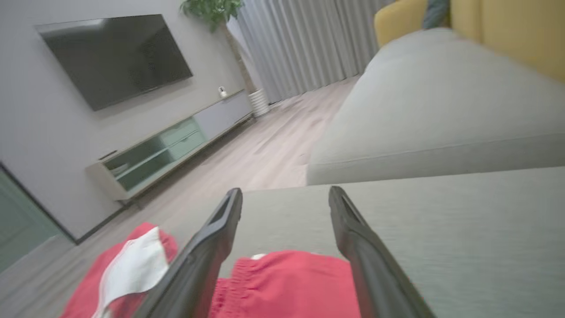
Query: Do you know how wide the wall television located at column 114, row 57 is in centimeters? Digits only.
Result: 73.8
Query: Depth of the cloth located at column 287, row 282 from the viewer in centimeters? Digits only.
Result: 16.7
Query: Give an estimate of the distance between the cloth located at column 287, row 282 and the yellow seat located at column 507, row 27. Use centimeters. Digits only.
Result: 112.4
